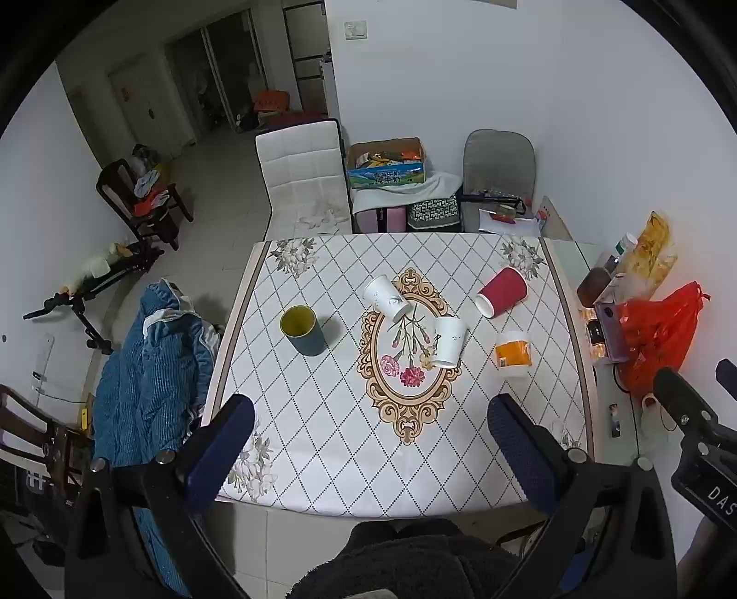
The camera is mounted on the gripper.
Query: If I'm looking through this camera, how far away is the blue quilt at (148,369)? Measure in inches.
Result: About 31.4 inches from the camera.
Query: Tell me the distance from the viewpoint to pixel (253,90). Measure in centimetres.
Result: I'd estimate 280.9 centimetres.
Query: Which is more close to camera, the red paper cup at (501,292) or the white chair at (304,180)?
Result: Closer: the red paper cup
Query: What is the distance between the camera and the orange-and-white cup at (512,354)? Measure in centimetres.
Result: Approximately 48.5 centimetres.
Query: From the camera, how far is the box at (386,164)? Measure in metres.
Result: Around 1.160 metres.
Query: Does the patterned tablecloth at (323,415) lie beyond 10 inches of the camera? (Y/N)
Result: Y.
